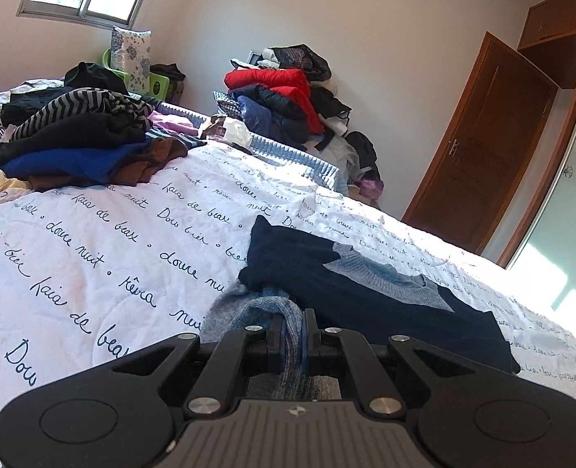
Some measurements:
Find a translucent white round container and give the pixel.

No translucent white round container in view, so I can't say.

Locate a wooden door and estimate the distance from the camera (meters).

481,153, 2.3 meters

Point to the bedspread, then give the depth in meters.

106,231, 0.3 meters

